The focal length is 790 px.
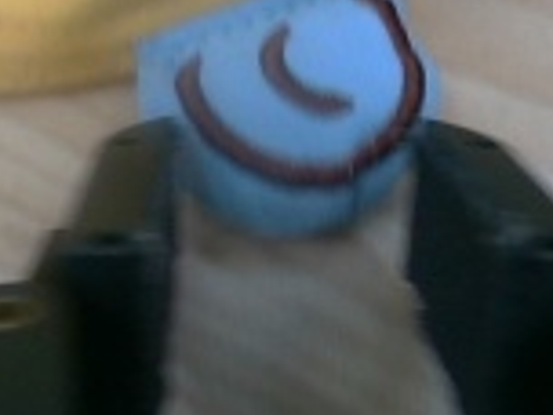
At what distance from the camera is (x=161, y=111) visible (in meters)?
0.102

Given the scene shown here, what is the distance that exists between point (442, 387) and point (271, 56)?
0.051 metres

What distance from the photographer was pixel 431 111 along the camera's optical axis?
0.107m

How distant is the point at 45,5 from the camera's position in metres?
0.102

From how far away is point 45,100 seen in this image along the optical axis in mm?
109

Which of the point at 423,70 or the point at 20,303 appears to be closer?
the point at 20,303

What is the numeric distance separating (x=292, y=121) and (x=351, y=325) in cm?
3.2

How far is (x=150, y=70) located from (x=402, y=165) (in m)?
0.036

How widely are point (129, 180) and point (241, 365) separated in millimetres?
38

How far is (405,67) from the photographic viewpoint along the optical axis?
0.349 ft

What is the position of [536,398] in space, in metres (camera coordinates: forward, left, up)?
(0.078, -0.024, -0.018)

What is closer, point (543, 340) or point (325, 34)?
point (543, 340)

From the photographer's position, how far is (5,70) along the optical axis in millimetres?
106

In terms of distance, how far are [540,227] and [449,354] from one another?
18 mm

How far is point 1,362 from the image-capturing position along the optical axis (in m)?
0.061

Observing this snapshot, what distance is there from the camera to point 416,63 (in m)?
0.108

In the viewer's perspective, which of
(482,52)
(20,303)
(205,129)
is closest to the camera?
(20,303)

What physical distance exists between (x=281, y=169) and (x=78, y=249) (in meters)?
0.033

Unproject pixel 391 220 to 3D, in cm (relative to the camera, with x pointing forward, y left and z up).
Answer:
(10.4, -1.5, -0.1)

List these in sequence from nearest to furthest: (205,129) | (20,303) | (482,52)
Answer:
1. (20,303)
2. (205,129)
3. (482,52)

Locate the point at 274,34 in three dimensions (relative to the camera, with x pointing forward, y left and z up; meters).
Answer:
(0.109, 0.000, 0.024)

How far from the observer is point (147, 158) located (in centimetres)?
8.7

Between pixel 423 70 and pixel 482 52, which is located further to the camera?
pixel 482 52
